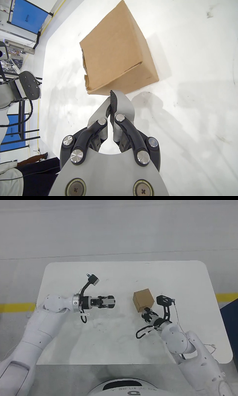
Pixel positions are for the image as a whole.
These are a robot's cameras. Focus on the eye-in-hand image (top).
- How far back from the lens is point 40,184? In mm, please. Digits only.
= 580
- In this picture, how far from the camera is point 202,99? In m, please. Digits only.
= 0.111
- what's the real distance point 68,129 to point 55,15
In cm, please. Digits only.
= 354.4
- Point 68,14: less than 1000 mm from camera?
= No
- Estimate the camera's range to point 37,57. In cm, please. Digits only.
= 291.8
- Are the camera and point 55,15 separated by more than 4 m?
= No
